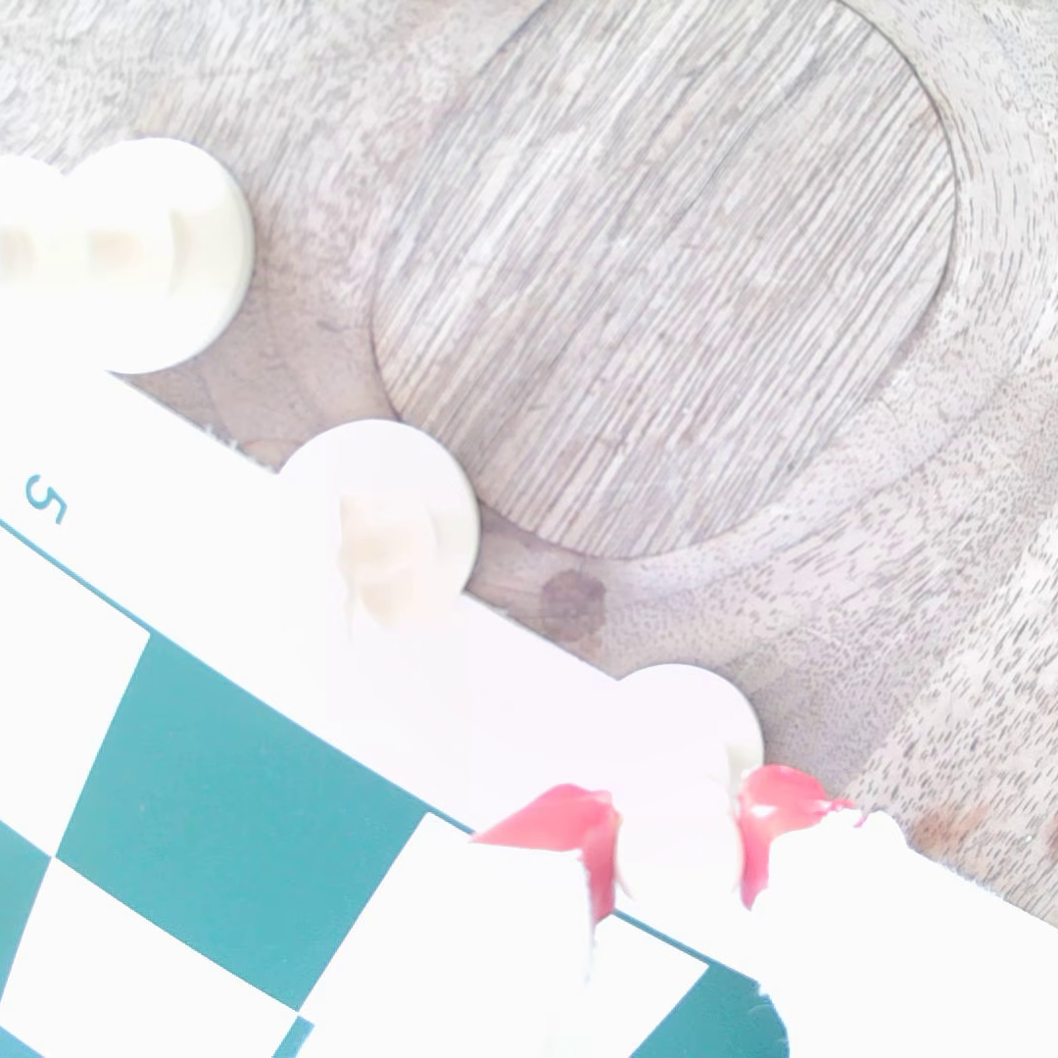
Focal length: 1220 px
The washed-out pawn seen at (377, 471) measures 15 mm across.
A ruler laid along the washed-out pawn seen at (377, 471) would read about 22 mm.
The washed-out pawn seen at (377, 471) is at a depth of 116 mm.
